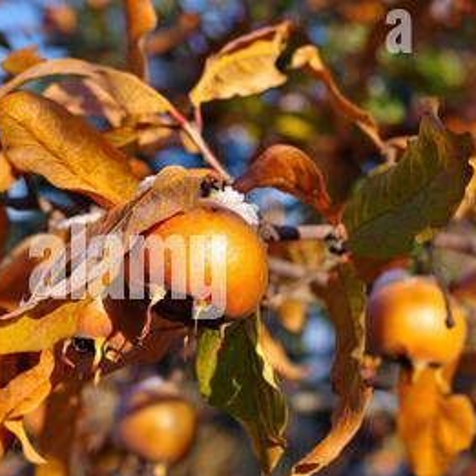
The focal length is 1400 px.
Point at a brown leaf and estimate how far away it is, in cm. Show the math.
Position in the image: (341, 372)
Edge pixels: (323, 467), (351, 267)
Apparent span = sqrt((351 - 323)^2 + (467 - 267)^2) = 202 px
True span ≈ 6.2 cm
Distance from the camera = focal length * true span / apparent span = 1400 * 6.2 / 202 = 43.0 cm
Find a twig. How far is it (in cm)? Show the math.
Position in the image: (201, 144)
Edge pixels: (174, 110), (228, 181)
Apparent span = sqrt((228 - 174)^2 + (181 - 110)^2) = 89 px
True span ≈ 3.0 cm
Distance from the camera = focal length * true span / apparent span = 1400 * 3.0 / 89 = 47.2 cm
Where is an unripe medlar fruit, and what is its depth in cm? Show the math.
Position in the image: (210, 256)
Edge pixels: (150, 228), (267, 287)
Apparent span = sqrt((267 - 150)^2 + (287 - 228)^2) = 131 px
True span ≈ 3.5 cm
Distance from the camera = focal length * true span / apparent span = 1400 * 3.5 / 131 = 37.4 cm
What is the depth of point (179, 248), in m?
0.37
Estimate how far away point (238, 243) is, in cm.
37.8
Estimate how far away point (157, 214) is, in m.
0.37
